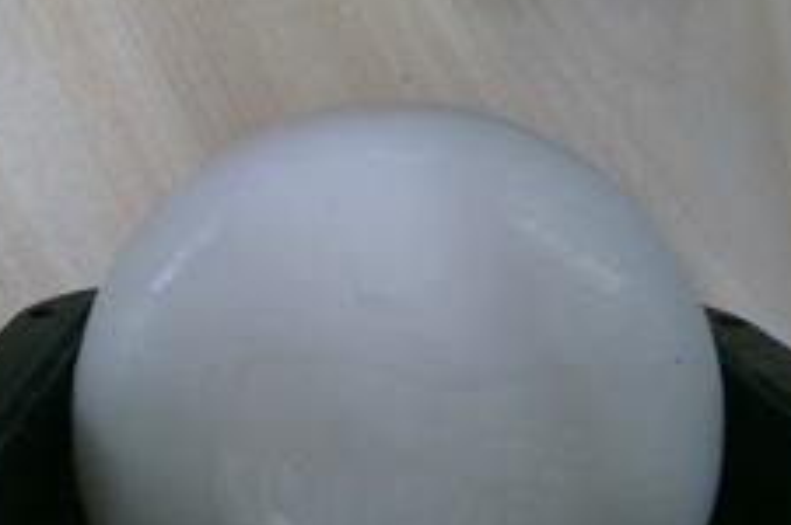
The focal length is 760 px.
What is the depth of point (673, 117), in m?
0.152
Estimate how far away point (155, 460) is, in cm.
7.1
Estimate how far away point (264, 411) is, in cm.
6.9
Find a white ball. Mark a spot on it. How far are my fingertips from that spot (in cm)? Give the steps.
Where the fingertips would meet: at (356, 323), depth ≈ 11.2 cm
White ball: at (397, 376), depth ≈ 6.7 cm
Forward = object depth - fingertip depth = 6.7 - 11.2 = -4.5 cm
Right of the fingertips ≈ 0.0 cm
Down from the fingertips ≈ 0.2 cm
Distance = √(forward² + right² + down²) = √((-4.5)² + 0.0² + 0.2²) = 4.5 cm
